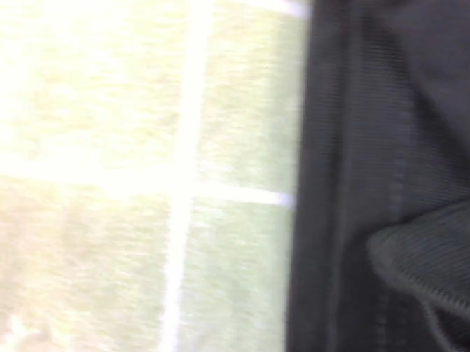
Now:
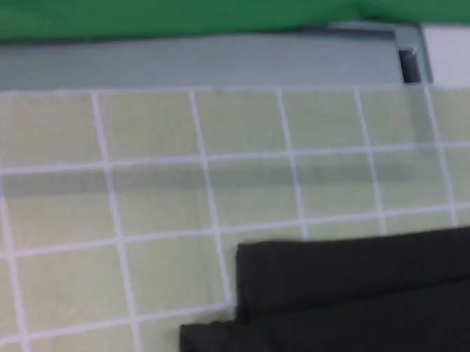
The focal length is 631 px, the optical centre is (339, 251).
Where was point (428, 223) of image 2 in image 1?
out of view
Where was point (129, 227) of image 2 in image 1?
out of view
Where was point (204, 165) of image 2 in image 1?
out of view
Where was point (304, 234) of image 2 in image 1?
out of view
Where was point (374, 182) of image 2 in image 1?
out of view
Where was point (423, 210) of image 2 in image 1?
out of view
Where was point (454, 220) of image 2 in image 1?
out of view
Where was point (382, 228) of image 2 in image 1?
out of view
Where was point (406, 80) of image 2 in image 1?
out of view
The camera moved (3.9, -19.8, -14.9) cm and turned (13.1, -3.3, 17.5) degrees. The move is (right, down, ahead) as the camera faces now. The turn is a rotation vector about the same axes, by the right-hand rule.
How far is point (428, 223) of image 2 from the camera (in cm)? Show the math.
In image 1: out of view, so can't triangulate
Depth ~ 36.6 cm
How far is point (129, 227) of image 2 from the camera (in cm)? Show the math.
In image 1: out of view, so can't triangulate
Depth ~ 30.4 cm
